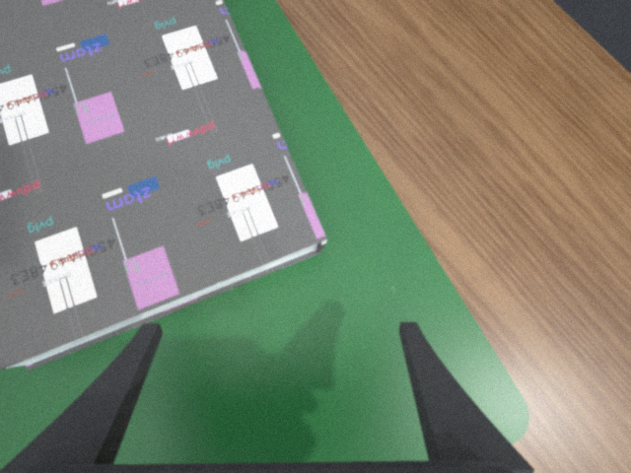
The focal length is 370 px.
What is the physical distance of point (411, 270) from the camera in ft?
0.53

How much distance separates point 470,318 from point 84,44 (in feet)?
0.65

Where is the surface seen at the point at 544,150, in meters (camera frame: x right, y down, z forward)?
(0.114, -0.043, 0.182)

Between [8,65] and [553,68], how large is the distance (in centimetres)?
25.2

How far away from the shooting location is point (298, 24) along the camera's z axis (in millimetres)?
192

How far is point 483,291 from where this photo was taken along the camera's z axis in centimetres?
16.5

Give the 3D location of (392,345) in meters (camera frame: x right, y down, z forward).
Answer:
(0.033, 0.046, 0.155)

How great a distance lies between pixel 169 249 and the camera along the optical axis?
0.13 metres

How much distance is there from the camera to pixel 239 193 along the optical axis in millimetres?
139

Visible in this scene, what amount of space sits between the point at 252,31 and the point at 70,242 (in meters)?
0.13

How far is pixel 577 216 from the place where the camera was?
175mm

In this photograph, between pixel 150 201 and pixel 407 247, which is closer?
pixel 150 201

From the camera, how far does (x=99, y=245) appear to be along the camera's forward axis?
132 mm

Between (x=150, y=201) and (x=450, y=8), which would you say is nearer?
(x=150, y=201)

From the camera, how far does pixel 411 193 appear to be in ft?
0.57

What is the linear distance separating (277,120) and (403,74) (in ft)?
0.23

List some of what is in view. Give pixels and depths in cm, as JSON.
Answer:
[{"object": "book", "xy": [133, 170], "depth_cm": 13.9}]

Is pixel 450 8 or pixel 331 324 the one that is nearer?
pixel 331 324
